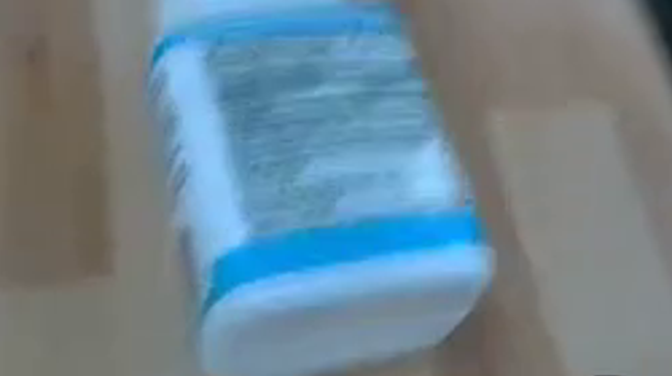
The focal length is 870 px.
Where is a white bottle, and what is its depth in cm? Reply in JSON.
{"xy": [337, 248], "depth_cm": 13.6}
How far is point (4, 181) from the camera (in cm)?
17.8
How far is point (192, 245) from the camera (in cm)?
14.0
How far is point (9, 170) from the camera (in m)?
0.18
